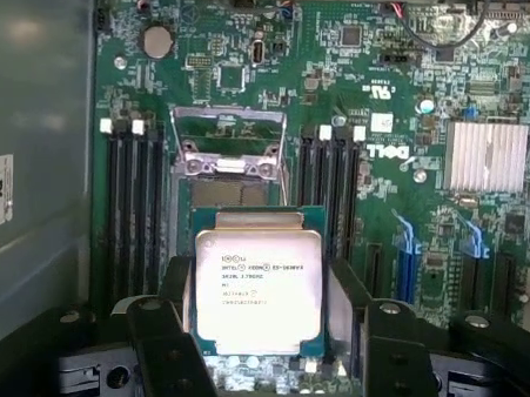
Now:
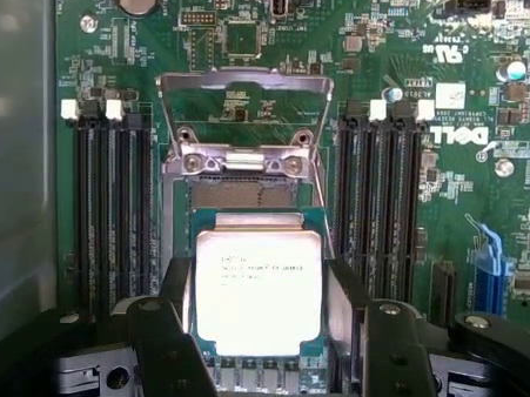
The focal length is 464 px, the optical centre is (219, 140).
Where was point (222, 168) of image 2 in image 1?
[214, 171]
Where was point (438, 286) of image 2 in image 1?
[370, 261]
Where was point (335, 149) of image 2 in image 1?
[297, 159]
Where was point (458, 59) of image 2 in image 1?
[388, 96]
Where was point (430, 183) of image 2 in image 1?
[366, 186]
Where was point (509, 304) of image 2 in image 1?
[422, 277]
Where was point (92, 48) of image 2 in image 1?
[122, 80]
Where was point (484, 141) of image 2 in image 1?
[406, 156]
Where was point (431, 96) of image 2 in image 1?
[368, 123]
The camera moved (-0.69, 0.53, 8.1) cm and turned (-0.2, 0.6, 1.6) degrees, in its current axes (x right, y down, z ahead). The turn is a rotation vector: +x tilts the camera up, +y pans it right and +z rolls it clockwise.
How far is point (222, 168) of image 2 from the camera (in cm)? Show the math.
In image 1: (214, 171)
Lens distortion: small
Corrected for the turn = (214, 171) rotated by (0.2, -0.6, -1.6) degrees = (210, 170)
Disparity in x = 210 - 222 = -12 px
Pixels from centre = 210 - 219 = -9 px
Depth = (focal length · move right - pixels from centre · move ahead) / disparity = (464 · (-0.69) - (-9) · 8.1) / (-12) = (-320.16 - (-72.9)) / (-12) = -247.26 / (-12) = 20.6 cm
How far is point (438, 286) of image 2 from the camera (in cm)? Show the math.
In image 1: (370, 261)
Lens distortion: small
Corrected for the turn = (370, 261) rotated by (0.2, -0.6, -1.6) degrees = (368, 255)
Disparity in x = 368 - 438 = -70 px
Pixels from centre = 368 - 219 = 149 px
Depth = (focal length · move right - pixels from centre · move ahead) / disparity = (464 · (-0.69) - 149 · 8.1) / (-70) = (-320.16 - 1206.9) / (-70) = -1527.06 / (-70) = 21.8 cm
